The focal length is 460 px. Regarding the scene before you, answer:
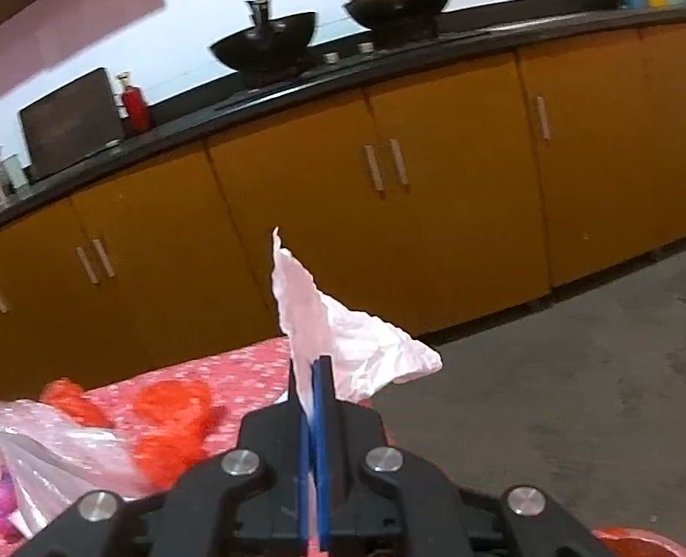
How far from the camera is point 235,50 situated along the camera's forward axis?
1.064 metres

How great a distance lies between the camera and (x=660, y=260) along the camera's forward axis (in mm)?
1232

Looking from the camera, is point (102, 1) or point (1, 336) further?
point (102, 1)

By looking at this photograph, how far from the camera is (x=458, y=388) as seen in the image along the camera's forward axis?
109.9 centimetres

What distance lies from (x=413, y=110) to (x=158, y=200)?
2.076 ft

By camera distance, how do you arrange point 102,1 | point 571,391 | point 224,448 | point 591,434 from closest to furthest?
point 224,448, point 591,434, point 571,391, point 102,1

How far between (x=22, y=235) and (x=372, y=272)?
954 mm

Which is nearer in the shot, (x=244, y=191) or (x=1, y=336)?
(x=244, y=191)

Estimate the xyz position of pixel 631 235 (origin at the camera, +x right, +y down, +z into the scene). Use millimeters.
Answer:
(857, -118, 1153)

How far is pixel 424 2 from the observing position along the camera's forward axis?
1.034 metres

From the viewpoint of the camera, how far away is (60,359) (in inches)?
46.59

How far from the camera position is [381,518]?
72mm

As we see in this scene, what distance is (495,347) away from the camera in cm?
118.2

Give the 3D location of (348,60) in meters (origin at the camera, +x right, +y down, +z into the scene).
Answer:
(0.021, -0.536, 1.036)

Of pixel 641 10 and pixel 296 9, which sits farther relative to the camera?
pixel 296 9

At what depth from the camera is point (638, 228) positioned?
1.146m

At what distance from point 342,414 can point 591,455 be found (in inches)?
36.32

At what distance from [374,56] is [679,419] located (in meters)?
1.092

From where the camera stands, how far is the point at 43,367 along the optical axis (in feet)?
3.914

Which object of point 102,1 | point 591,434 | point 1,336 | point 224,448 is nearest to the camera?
point 224,448

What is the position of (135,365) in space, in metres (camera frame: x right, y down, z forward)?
(-0.593, 0.258, 1.205)

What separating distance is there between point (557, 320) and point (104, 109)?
1.628 metres

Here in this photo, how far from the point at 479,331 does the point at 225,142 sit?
85.2cm
